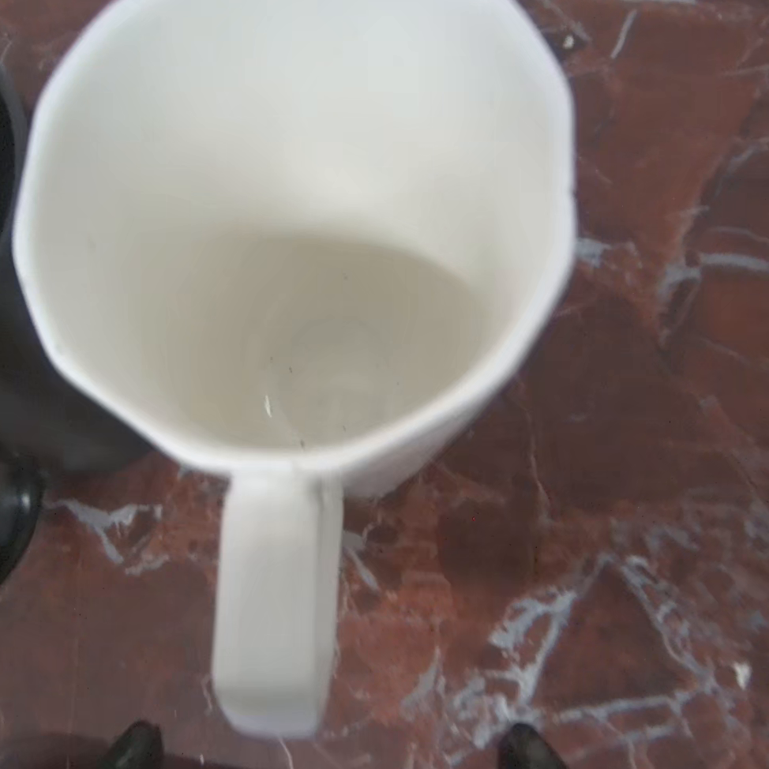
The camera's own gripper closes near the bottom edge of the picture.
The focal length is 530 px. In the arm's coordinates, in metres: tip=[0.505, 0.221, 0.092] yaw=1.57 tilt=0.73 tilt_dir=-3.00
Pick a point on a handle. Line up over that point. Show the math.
Handle: at (282, 512)
Going straight down, the gripper lands at: (347, 676)
Offset right in the image: about -0.002 m
Offset up in the image: about 0.035 m
Image right, in the arm's axes = (cos(yaw), sin(yaw)) = (cos(1.57), sin(1.57)) = (0.001, 1.000)
Image up, in the arm's axes = (-sin(yaw), cos(yaw)) = (-1.000, 0.001)
Move = offset right * image right + offset up * image up = -0.002 * (0.001, 1.000) + 0.035 * (-1.000, 0.001) = (-0.035, -0.002) m
Goal = tip + move = (0.505, 0.221) + (-0.035, -0.002) = (0.470, 0.219) m
Distance to move = sqrt((-0.035)^2 + (-0.002)^2) = 0.035 m
Lined up to begin with (within 0.02 m)? 0.035 >= 0.02, so no
